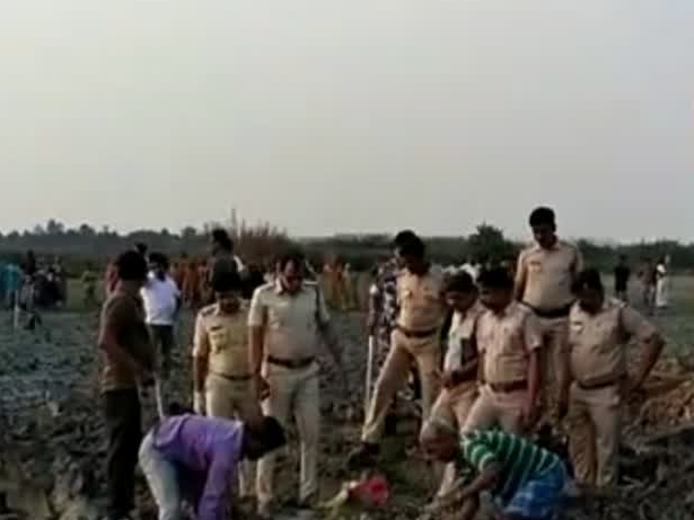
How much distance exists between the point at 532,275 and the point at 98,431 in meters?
5.81

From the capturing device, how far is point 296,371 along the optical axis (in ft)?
34.7

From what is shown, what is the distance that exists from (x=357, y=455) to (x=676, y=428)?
248cm

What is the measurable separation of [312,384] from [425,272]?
4.23 ft

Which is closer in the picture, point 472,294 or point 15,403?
point 472,294

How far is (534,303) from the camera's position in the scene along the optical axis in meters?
10.9

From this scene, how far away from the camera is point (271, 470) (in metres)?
10.8

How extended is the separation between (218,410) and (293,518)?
1.46 m

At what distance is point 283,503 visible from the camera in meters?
10.9

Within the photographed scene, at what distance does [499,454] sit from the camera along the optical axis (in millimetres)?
7732

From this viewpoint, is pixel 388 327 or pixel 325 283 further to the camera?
pixel 325 283

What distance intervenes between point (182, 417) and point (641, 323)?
3.44 metres

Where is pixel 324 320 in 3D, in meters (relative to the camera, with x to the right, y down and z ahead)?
(-0.15, 0.40, 10.73)

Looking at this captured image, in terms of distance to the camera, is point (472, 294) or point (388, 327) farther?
point (388, 327)

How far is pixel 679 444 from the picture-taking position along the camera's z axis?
11508mm

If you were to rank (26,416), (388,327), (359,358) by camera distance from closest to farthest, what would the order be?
(388,327), (26,416), (359,358)

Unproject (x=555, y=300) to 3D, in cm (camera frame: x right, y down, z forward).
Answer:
(139, 27, 1086)

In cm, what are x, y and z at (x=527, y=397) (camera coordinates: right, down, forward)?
(108, 83, 976)

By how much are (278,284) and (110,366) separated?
1246 millimetres

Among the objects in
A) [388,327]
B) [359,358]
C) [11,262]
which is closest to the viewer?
[388,327]

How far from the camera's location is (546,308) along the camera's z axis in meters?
10.8

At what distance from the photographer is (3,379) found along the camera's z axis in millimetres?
21895

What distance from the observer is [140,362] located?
391 inches
